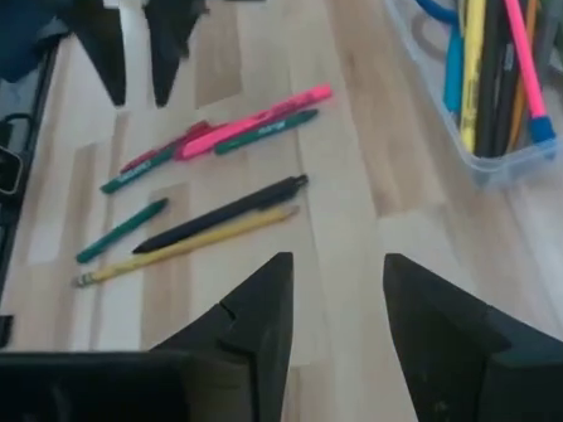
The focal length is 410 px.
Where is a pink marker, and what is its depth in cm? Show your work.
Position in the image: (200, 145)
Opposite edges: (176, 155), (329, 88)
Apparent size = sqrt((329 - 176)^2 + (155 - 88)^2) = 167 px
Actual size ≈ 13.6 cm
Distance from the camera = focal length * actual size / apparent size = 410 * 13.6 / 167 = 33.4 cm
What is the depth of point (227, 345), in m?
0.06
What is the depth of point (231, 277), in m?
0.28
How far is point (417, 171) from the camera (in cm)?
27.3
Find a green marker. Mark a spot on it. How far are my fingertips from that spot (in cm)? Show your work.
Where the fingertips would meet: pixel (341, 269), depth ≈ 10.9 cm
Green marker: pixel (150, 212), depth ≈ 32.5 cm
Ahead = object depth - fingertip depth = 32.5 - 10.9 = 21.6 cm
Right of the fingertips ≈ -13.0 cm
Down from the fingertips ≈ -0.8 cm
Distance = sqrt(ahead^2 + right^2 + down^2) = sqrt(21.6^2 + (-13.0)^2 + (-0.8)^2) = 25.2 cm
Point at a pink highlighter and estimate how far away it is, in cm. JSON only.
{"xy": [542, 131], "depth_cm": 23.1}
